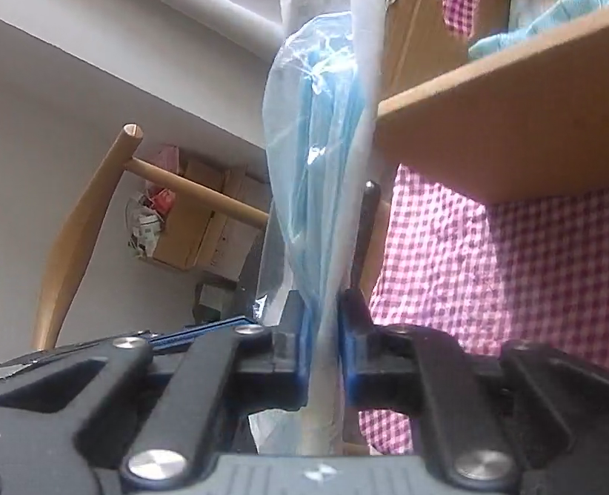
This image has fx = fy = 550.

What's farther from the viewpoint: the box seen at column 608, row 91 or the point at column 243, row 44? The point at column 243, row 44
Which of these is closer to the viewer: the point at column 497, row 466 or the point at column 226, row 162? The point at column 497, row 466
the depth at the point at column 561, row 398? 7.2cm
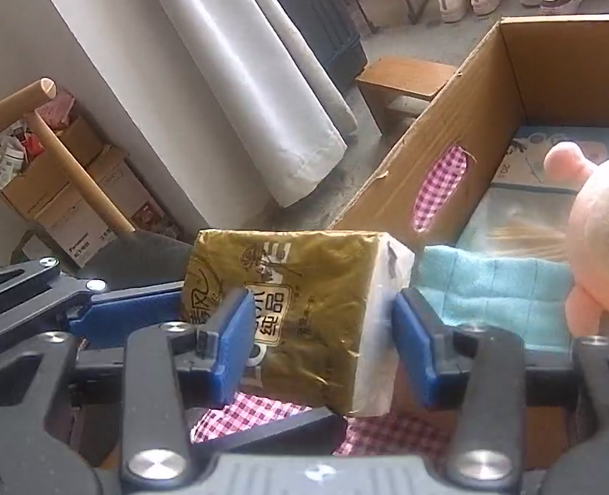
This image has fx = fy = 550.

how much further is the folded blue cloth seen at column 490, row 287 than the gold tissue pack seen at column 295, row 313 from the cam 20.7cm
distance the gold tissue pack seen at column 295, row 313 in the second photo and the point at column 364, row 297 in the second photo 2.1cm
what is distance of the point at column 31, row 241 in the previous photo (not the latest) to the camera 157.6cm
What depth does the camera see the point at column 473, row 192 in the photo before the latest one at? 35.0cm
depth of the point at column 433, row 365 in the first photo 8.4cm
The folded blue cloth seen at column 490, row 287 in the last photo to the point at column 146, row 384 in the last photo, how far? 30.7cm
